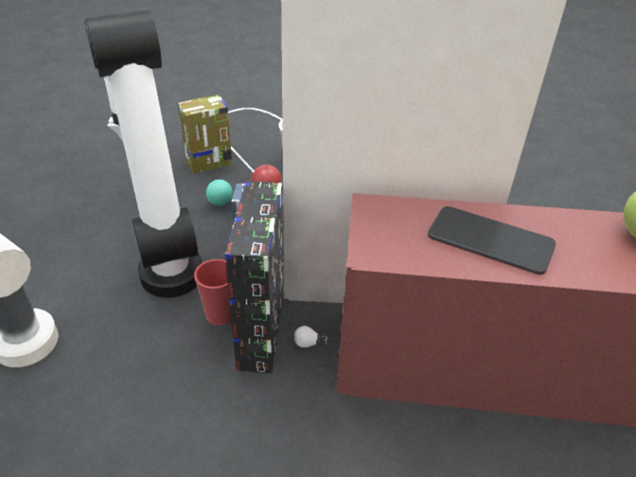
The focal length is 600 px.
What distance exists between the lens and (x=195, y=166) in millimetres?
1371

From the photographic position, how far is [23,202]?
4.214 ft

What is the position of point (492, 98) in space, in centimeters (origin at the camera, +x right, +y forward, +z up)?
(23.4, 81.8, 18.7)

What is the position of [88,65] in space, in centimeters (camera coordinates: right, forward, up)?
(-71.4, 181.4, 53.8)

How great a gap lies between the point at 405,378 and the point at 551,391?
0.206 m

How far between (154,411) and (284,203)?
0.380 meters

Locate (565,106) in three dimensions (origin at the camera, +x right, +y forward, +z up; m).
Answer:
(0.672, 1.671, 0.359)

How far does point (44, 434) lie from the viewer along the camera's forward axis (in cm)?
86.2

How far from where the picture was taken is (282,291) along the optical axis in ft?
3.476

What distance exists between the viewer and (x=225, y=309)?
3.316ft

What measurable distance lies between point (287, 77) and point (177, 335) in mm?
482

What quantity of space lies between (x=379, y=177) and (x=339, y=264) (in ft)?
0.622

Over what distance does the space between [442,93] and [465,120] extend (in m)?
0.055

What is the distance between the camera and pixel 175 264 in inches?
41.85

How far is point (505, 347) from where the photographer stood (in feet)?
2.727

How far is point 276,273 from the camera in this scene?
93.4 cm

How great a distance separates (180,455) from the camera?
84.7cm

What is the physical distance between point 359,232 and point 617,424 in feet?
1.615
